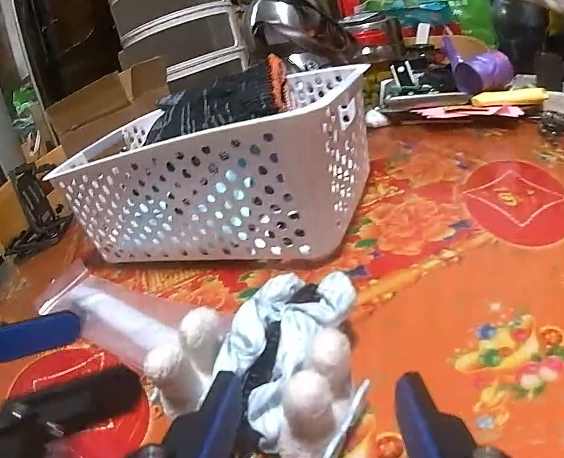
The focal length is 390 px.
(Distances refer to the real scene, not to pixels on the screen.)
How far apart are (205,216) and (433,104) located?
1.337 feet

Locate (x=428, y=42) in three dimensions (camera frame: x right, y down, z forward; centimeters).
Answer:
(38.5, -52.8, 91.9)

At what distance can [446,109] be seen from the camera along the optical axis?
505mm

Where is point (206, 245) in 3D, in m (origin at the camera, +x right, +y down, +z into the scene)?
(-0.063, 0.013, 0.316)

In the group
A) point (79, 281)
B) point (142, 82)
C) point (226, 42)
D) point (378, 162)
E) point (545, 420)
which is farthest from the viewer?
point (226, 42)

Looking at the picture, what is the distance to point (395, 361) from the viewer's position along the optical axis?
202 mm

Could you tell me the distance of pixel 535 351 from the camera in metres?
0.17

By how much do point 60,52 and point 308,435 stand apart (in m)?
1.28

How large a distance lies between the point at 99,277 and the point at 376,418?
30.9 cm

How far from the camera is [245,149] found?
0.24 m

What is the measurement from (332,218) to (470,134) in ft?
1.04

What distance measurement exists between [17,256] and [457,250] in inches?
25.69

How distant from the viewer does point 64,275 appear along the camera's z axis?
35.2cm

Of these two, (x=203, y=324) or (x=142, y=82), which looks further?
(x=142, y=82)

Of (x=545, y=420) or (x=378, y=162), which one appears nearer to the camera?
(x=545, y=420)

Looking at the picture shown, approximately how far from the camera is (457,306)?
223 mm

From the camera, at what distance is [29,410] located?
90 millimetres

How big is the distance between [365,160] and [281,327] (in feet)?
0.77

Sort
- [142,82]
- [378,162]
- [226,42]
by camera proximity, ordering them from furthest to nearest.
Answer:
[226,42] > [142,82] > [378,162]

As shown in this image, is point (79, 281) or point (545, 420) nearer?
point (545, 420)

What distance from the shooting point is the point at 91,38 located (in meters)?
1.16

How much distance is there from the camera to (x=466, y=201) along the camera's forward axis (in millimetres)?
327

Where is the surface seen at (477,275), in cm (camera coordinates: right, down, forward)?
(13.5, 3.0, 24.1)
